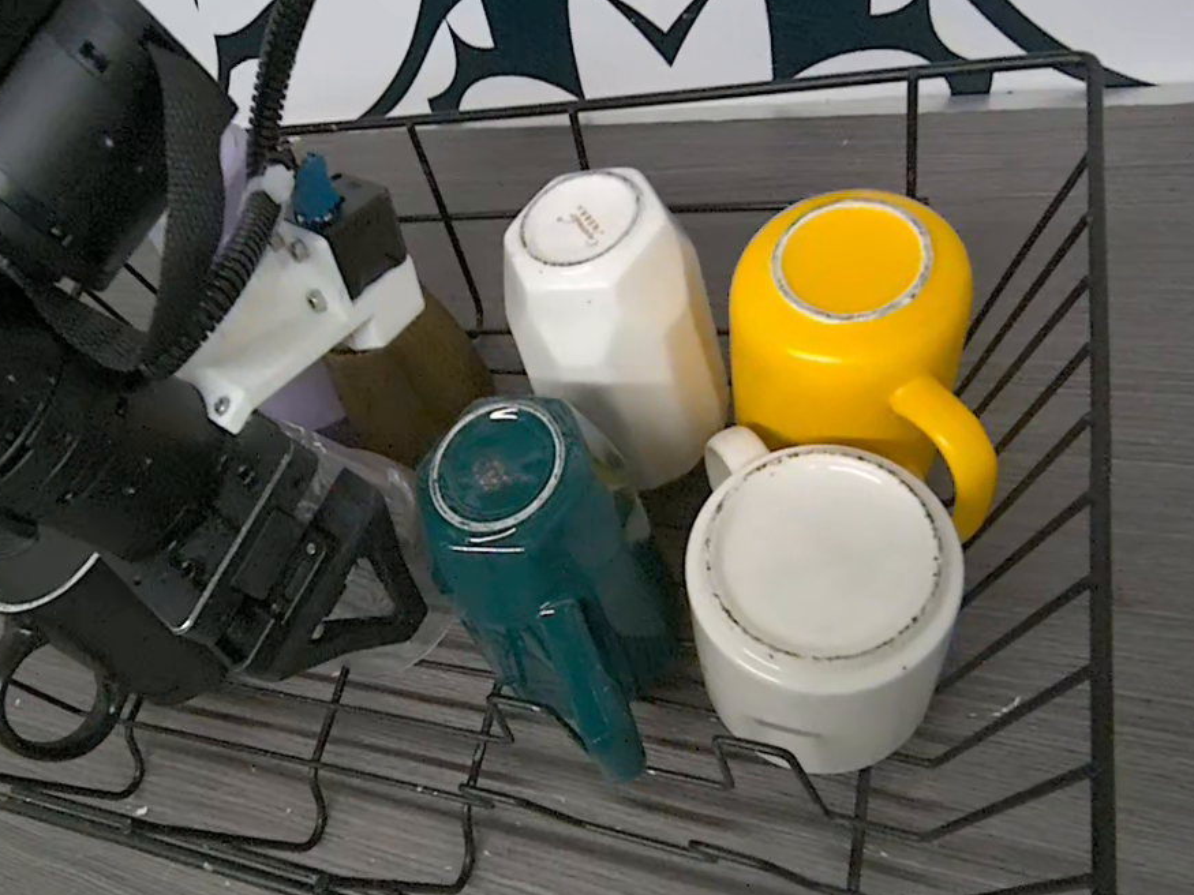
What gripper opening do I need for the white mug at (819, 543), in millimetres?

78 mm.

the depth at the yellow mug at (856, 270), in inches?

12.1 in.

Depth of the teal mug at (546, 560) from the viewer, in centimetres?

29.1 cm.

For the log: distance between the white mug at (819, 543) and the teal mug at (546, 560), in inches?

3.4 in.

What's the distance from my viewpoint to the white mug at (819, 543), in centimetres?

28.6 cm.

